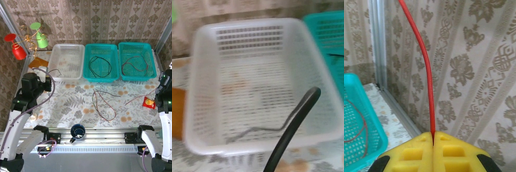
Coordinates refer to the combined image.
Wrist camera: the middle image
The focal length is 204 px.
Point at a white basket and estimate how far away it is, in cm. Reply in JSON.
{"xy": [264, 145], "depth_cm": 30.6}
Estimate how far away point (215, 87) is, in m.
0.506
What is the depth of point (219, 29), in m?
0.502
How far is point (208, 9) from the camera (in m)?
0.517
